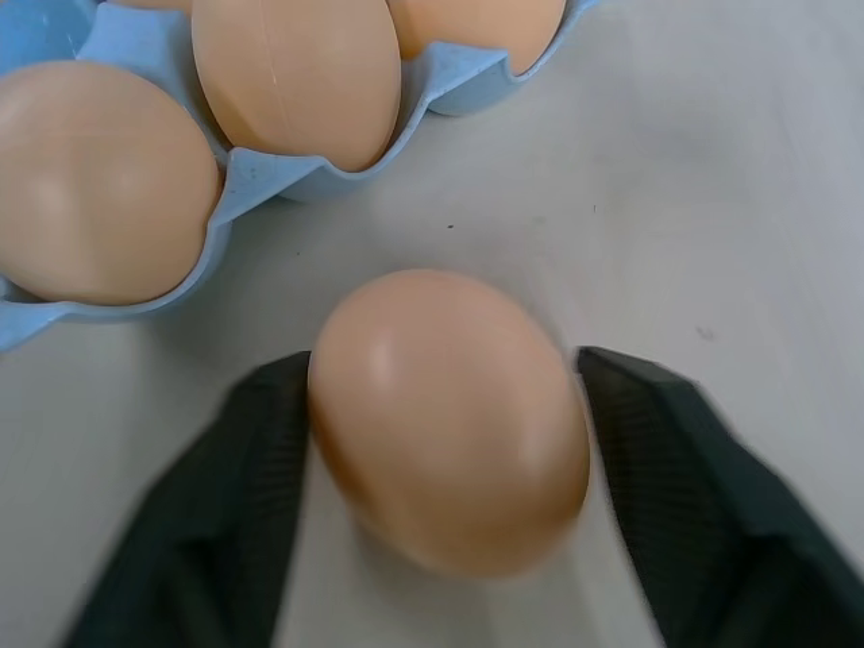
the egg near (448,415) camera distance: 8 cm
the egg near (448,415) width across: 4 cm
